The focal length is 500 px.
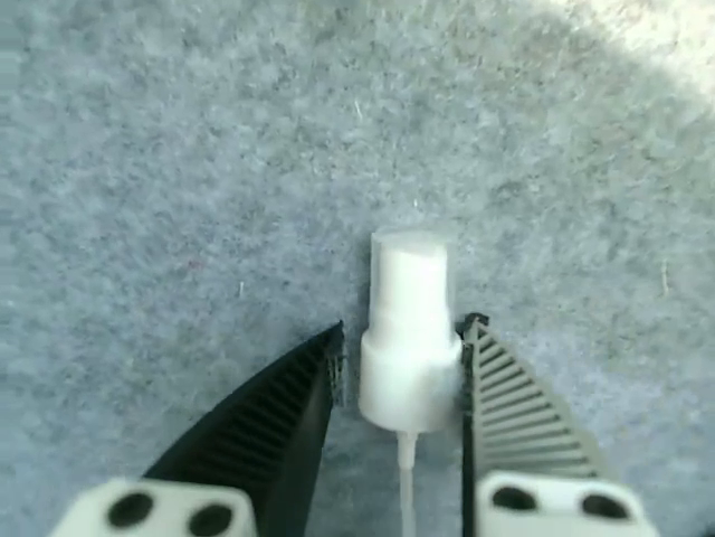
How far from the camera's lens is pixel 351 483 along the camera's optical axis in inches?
5.31

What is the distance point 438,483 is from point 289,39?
0.369 ft

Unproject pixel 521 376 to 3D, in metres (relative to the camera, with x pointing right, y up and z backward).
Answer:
(0.033, -0.022, -0.101)

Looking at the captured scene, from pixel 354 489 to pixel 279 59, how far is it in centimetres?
10.7

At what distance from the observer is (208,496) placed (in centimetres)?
7.5

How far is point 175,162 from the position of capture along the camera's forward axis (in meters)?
0.107

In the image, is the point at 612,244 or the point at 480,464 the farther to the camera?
the point at 612,244

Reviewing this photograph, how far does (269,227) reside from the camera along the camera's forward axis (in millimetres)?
111

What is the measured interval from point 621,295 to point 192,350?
0.100 meters

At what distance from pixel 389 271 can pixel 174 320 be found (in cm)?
5.4

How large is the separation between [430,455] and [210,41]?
0.357ft

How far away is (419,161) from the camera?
0.344 feet

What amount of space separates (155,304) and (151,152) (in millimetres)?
35

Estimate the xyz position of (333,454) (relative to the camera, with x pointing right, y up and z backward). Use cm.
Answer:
(-0.6, -4.9, -13.2)

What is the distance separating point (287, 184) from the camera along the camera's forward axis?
0.352 ft

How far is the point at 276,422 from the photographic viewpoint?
0.097 metres

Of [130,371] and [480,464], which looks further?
[130,371]

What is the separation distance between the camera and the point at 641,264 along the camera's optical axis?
111 millimetres

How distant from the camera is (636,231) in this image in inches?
4.26

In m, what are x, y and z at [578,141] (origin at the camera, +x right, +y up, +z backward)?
(0.045, 0.025, -0.102)

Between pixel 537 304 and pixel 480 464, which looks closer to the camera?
pixel 480 464
